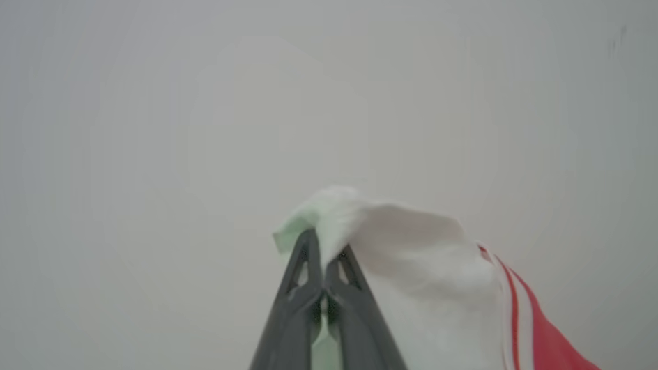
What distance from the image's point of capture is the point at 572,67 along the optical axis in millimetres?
360

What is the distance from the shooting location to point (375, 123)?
1.165 feet

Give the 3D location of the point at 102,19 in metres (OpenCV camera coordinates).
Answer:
(-0.222, -0.163, 0.325)

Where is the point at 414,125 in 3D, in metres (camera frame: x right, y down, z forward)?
(0.088, -0.061, 0.358)

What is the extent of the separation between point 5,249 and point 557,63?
1.905 ft

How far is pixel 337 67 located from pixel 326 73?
0.013 metres

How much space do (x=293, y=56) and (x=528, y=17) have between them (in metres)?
0.248

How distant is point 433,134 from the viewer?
360 mm

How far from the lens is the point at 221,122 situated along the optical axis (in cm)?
33.4

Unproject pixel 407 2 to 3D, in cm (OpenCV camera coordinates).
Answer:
(8.0, -18.8, 35.3)

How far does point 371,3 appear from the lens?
351 millimetres

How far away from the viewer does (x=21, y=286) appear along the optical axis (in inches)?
11.99

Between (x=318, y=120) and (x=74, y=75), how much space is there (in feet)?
0.792

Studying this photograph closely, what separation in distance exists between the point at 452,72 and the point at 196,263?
324 millimetres

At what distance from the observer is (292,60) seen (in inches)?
13.31

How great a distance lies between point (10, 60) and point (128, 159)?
149mm

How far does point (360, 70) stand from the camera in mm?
350

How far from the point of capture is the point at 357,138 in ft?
1.163
